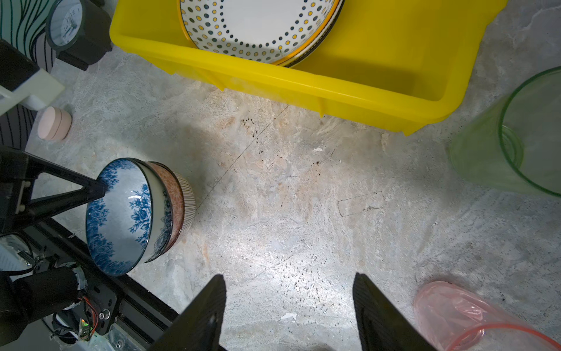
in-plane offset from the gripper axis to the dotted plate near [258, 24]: 4 centimeters left, then 13 centimeters up
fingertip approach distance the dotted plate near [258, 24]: 24 centimeters
